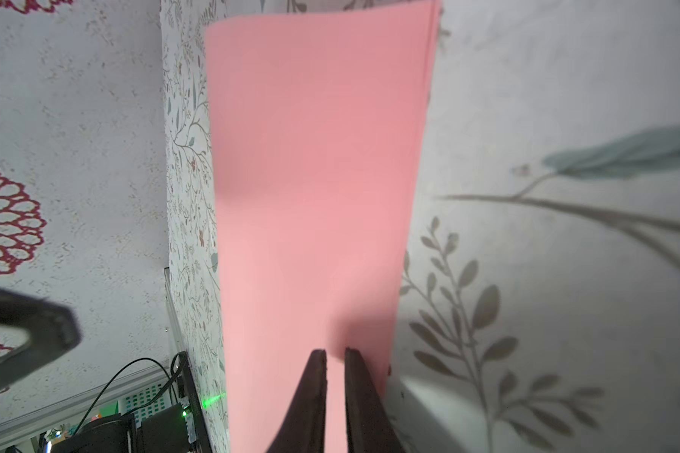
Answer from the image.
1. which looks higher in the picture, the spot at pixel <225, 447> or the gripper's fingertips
The gripper's fingertips
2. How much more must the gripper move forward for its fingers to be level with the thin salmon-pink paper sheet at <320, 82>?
Approximately 3.6 cm
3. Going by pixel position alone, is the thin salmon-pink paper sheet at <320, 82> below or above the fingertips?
Above
